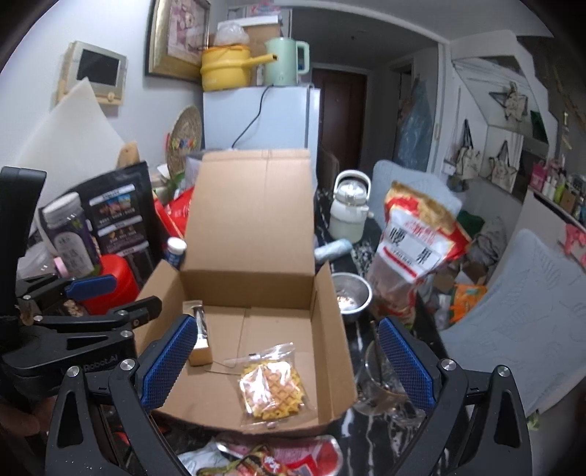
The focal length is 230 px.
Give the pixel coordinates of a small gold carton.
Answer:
(200, 337)

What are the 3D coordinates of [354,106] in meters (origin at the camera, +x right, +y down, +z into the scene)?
(1.084, -2.358, 3.038)

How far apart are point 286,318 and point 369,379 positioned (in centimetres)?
21.2

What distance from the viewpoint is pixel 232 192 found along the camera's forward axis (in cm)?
40.1

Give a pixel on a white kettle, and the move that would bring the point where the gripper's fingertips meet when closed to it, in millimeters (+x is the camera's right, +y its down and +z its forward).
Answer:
(347,212), offset (148, -132, 420)

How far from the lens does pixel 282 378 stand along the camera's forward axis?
0.268 meters

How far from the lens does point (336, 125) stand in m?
3.264

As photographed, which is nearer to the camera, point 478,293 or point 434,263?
point 434,263

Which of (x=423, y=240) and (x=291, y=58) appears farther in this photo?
(x=291, y=58)

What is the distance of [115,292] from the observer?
0.789 feet

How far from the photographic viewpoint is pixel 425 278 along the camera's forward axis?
0.307 metres

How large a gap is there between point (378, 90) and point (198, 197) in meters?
3.549

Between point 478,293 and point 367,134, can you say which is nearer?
point 478,293

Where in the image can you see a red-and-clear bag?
(414,241)

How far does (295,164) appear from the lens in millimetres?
419

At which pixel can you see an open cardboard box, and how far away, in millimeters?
[329, 329], 260 millimeters

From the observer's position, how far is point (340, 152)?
350.9 centimetres

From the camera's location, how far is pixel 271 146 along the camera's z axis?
2.974 feet

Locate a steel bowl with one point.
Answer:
(352, 292)

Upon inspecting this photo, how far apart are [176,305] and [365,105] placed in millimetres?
3869

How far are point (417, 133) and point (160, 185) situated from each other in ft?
6.602

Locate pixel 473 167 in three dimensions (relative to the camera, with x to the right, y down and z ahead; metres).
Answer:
(1.645, -0.735, 1.404)

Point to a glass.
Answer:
(381, 380)
